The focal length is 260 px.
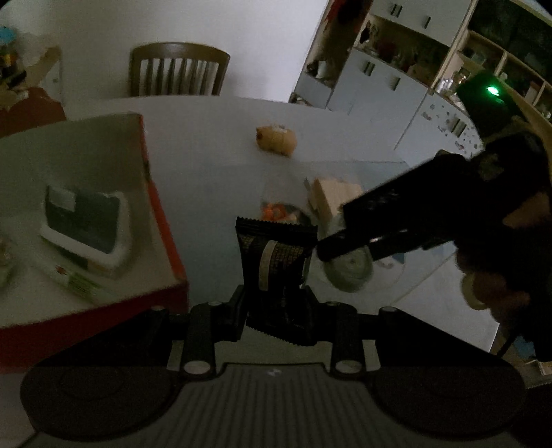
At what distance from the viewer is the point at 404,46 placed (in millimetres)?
1840

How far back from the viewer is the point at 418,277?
351 mm

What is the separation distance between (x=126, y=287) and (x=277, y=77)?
56.18 inches

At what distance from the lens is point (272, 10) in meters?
0.929

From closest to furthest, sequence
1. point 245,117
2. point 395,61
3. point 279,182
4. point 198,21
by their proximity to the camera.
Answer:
point 279,182 < point 245,117 < point 198,21 < point 395,61

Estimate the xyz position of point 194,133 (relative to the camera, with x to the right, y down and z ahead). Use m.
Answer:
(-0.142, -0.175, 0.427)

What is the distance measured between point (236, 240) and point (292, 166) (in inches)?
8.01

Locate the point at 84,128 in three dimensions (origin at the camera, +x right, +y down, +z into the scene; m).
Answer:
(-0.197, -0.106, 0.200)

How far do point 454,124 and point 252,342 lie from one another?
87.44 inches

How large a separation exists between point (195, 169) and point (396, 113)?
223.4cm

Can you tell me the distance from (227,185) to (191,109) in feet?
0.835

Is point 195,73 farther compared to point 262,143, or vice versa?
point 195,73

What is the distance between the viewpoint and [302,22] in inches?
41.24

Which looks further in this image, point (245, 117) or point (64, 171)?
point (245, 117)

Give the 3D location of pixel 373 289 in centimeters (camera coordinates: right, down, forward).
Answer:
(12.4, 7.5, 30.2)

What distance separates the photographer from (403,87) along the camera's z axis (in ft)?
5.988

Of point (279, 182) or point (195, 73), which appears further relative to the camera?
point (195, 73)

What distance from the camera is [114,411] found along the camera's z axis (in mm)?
37

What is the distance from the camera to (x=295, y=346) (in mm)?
224

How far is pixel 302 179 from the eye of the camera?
0.425 m

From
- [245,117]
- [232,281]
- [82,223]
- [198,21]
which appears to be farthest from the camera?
[198,21]

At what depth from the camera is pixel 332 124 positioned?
650 mm

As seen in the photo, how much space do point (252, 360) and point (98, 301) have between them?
0.492 feet
